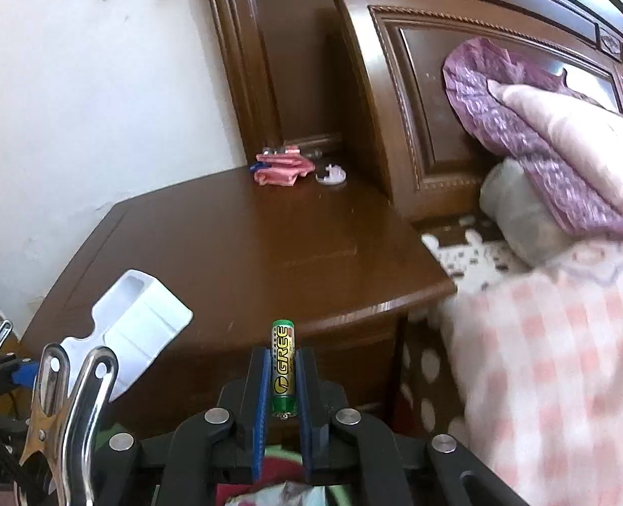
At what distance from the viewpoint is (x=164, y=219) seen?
15.79 inches

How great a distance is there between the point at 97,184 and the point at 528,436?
718mm

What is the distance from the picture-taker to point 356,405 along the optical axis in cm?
37.3

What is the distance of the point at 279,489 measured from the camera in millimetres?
385

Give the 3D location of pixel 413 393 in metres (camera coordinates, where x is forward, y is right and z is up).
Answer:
(0.296, 0.112, -0.148)

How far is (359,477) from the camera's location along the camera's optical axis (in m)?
0.06

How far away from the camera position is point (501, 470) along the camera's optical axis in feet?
0.46

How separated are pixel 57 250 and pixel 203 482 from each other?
2.472ft

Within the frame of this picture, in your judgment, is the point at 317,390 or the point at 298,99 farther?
the point at 298,99

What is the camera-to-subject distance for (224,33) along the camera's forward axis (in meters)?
0.38

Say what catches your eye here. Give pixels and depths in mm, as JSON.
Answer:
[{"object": "green battery", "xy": [283, 367], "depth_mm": 112}, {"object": "white scrap", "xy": [331, 175], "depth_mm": 428}]

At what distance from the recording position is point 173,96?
450 mm

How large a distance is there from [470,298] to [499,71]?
351mm

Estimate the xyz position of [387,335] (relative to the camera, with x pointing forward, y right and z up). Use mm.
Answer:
(287, 75, -78)

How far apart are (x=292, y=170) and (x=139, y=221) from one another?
0.24 m

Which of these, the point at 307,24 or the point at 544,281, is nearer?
the point at 544,281

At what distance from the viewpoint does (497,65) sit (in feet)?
1.08

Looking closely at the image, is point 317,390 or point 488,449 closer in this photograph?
point 317,390
